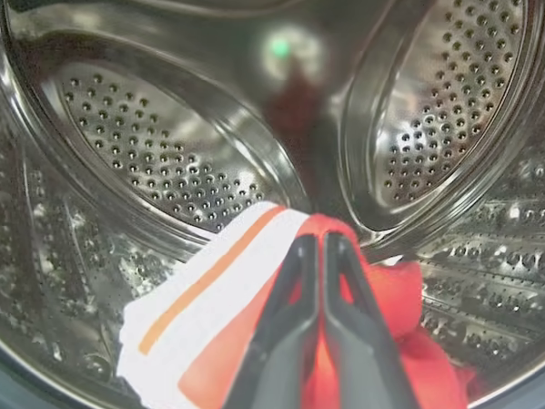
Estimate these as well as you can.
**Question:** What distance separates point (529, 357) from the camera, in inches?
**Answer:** 9.8 in, roughly.

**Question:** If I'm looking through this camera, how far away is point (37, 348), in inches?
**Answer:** I'd say 9.0 in.

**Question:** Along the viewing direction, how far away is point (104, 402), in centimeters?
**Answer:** Around 24.3 cm.

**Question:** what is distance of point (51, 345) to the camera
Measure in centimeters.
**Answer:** Depth: 24.1 cm.

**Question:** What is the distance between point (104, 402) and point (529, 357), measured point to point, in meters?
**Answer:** About 0.242 m apart.

